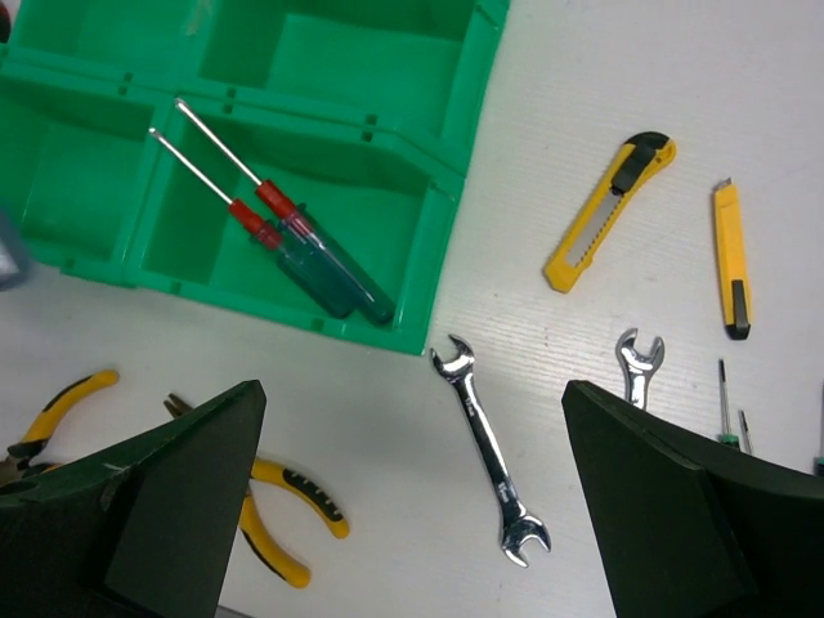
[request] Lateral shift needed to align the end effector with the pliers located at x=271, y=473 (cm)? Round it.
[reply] left: 10
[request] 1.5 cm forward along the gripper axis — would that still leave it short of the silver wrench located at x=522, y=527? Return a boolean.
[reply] True
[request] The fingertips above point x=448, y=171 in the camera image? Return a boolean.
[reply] False
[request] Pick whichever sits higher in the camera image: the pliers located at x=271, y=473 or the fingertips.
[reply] The fingertips
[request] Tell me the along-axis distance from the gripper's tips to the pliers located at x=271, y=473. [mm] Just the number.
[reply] 65
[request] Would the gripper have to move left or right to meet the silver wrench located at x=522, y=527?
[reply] right
